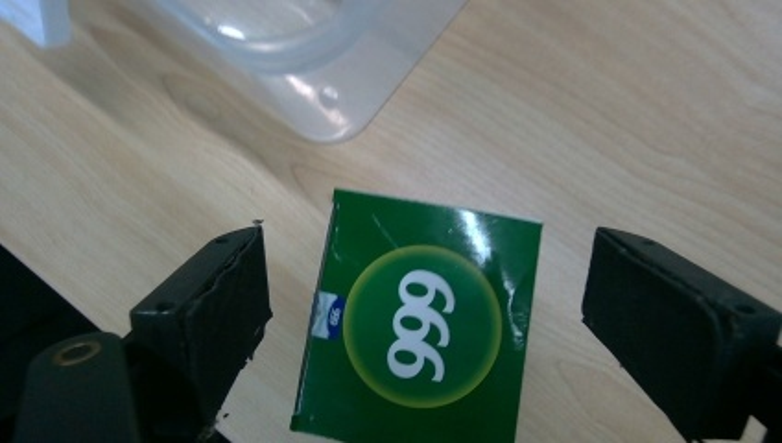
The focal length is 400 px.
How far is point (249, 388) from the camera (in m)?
0.21
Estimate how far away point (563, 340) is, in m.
0.21
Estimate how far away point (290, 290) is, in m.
0.22
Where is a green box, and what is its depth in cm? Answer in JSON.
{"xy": [414, 364], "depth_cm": 13.4}
